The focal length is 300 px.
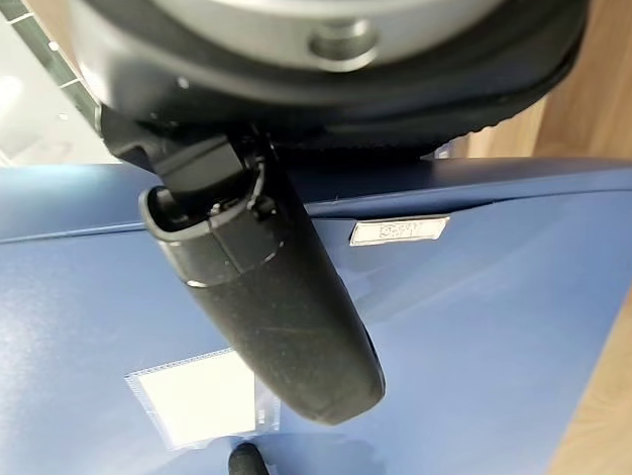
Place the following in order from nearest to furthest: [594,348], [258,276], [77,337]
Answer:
[258,276] → [77,337] → [594,348]

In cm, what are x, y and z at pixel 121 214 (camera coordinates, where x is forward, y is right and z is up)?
(8.9, -5.6, 0.6)

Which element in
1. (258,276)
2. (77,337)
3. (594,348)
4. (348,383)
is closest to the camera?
(258,276)

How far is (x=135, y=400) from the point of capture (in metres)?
0.122

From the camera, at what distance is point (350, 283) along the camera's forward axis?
113 mm

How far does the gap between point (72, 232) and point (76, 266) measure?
1.1cm

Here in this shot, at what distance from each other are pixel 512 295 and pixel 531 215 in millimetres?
38

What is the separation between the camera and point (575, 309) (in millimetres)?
146

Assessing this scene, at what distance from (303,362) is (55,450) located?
168 mm

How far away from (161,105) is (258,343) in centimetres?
5.1

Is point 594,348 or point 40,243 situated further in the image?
point 594,348

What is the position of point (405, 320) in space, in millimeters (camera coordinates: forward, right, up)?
(126, 37, -35)

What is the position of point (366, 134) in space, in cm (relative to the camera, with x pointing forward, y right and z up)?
(6.7, 1.1, 2.2)

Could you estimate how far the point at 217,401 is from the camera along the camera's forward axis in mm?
139

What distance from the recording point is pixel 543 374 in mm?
174

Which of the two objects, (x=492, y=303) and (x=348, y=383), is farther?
(x=492, y=303)

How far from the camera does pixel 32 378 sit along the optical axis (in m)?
0.110

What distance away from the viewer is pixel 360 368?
0.081m

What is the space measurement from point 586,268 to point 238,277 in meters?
0.150

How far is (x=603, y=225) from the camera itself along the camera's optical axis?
12.0 centimetres

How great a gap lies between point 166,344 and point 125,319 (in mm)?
16

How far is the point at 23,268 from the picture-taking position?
9.0 cm

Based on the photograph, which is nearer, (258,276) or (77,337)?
(258,276)
